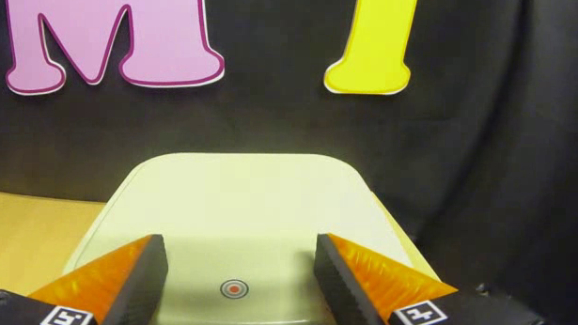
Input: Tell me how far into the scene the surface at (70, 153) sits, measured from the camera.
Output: ~17 inches.
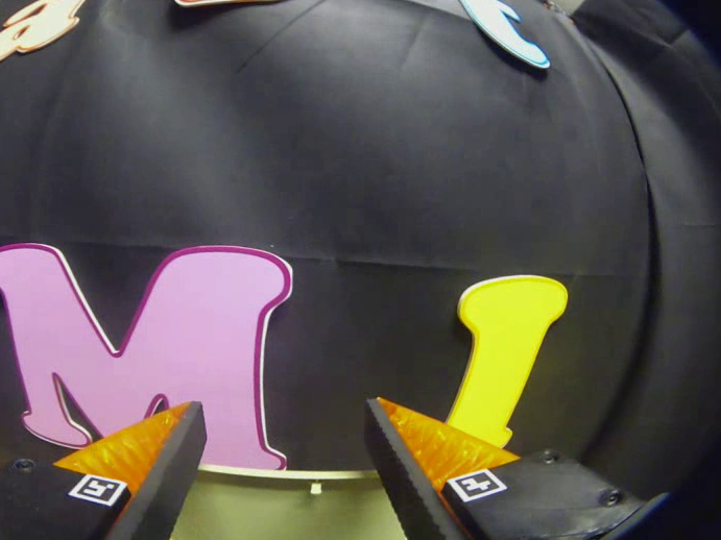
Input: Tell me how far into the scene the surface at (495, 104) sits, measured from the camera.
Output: ~12 inches.
